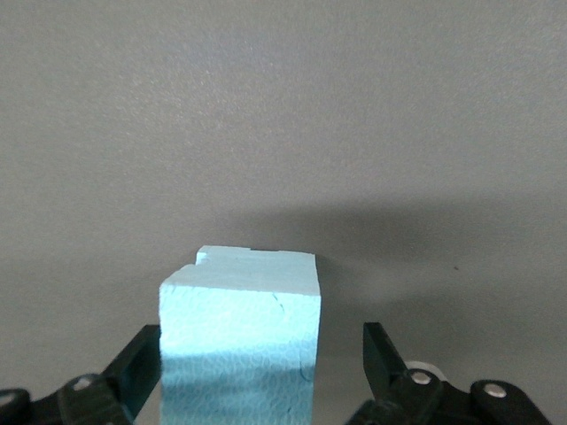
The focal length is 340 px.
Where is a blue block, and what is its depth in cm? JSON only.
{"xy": [239, 312], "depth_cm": 11.6}
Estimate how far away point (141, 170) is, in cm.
17.4
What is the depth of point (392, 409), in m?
0.085
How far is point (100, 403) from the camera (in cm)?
9.1
